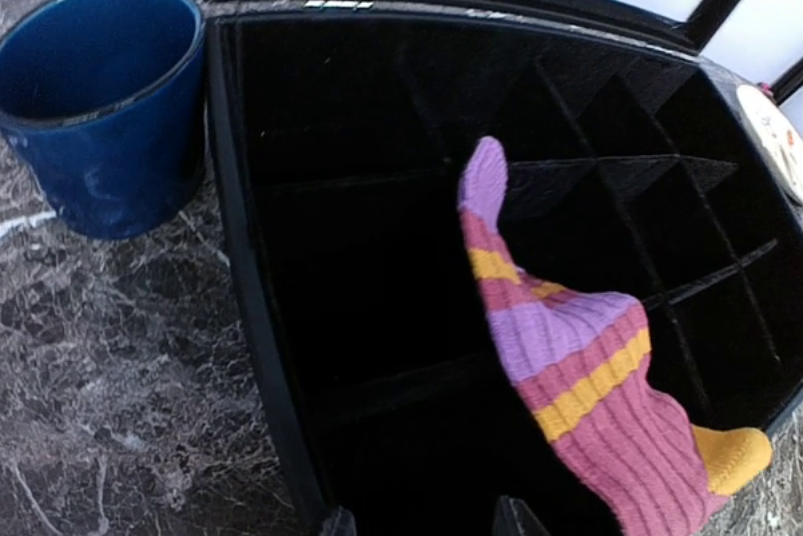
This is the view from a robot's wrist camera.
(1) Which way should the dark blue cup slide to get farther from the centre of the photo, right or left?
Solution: left
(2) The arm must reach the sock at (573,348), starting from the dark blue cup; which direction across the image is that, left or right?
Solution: right
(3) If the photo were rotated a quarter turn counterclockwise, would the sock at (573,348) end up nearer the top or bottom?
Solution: top
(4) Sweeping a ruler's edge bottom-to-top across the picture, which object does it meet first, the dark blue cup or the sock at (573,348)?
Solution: the sock
